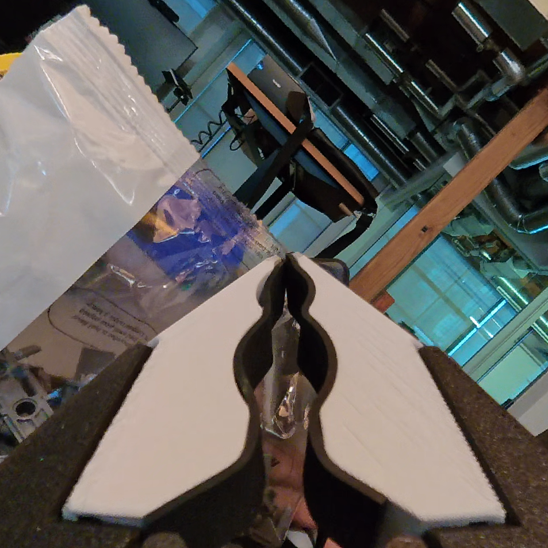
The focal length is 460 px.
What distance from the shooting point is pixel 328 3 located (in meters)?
4.653

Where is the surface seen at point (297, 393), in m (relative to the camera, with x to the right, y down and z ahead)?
(0.011, 0.054, 0.202)

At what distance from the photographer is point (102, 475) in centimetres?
6.8

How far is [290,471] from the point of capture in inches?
7.87

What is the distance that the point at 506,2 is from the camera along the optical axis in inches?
99.78

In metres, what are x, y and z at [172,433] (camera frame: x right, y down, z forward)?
(-0.016, 0.027, 0.075)

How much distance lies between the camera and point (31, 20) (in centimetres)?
215.7

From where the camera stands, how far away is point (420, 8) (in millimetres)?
4070

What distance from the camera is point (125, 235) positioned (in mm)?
149

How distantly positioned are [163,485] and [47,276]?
0.087 metres

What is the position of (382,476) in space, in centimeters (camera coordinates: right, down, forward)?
(1.6, 3.1, 6.7)

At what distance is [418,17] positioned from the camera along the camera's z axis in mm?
4187

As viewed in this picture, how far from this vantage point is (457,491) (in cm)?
6.4
